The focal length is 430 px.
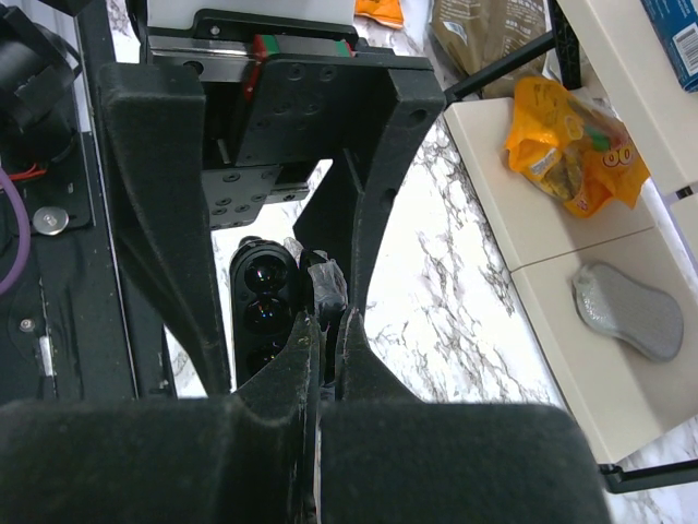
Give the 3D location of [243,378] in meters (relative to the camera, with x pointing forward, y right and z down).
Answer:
(0.152, -0.039, 0.041)

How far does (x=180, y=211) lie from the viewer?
0.395 ft

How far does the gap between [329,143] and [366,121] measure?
20 millimetres

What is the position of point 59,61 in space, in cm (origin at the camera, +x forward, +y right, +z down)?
(34.4, -23.8, -16.5)

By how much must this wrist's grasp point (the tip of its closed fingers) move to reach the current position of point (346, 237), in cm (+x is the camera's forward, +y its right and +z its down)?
(1.2, 0.4, -3.0)

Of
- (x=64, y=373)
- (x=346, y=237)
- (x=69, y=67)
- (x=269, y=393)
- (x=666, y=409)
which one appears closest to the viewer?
(x=269, y=393)

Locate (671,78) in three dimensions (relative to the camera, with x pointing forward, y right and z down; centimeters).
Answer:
(35.7, 26.9, -15.7)

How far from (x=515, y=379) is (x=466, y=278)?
12.8 centimetres

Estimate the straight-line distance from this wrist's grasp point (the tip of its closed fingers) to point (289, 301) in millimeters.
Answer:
18

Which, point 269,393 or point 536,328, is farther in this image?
point 536,328

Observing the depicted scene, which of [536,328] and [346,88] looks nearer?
[346,88]

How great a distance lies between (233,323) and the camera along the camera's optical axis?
0.485ft

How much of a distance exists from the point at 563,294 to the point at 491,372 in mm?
132

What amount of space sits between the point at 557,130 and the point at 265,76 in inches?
18.12

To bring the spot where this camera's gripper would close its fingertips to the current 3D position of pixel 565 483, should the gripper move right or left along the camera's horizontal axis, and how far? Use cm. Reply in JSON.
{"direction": "right", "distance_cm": 2.1}

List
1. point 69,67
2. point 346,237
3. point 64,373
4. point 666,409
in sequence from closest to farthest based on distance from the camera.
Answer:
point 346,237 → point 69,67 → point 64,373 → point 666,409

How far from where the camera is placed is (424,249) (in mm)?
512

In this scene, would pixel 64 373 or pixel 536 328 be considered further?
pixel 536 328

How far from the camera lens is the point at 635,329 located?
50.2 centimetres

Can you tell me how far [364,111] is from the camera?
14.2 cm

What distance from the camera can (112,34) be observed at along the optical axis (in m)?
0.49

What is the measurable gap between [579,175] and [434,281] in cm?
22.4

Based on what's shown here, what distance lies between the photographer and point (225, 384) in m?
0.15

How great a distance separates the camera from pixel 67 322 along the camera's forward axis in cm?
39.2

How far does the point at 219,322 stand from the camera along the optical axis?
14.5 centimetres

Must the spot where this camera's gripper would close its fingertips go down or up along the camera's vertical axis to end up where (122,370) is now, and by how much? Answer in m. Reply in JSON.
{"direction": "down", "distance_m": 0.079}

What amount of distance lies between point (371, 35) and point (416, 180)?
22.8cm
